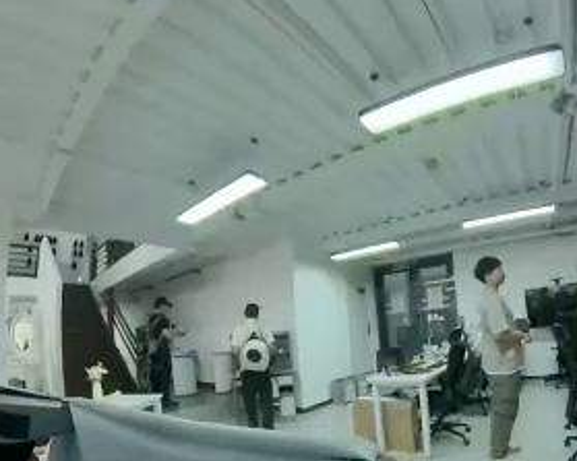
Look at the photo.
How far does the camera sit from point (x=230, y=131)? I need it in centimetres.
267.0 cm.
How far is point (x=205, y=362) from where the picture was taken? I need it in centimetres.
554.9 cm.
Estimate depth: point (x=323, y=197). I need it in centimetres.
388.1 cm.
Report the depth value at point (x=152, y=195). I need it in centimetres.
364.5 cm.
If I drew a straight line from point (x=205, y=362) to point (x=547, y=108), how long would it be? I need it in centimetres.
613.1 cm.
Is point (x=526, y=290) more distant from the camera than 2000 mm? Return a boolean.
True
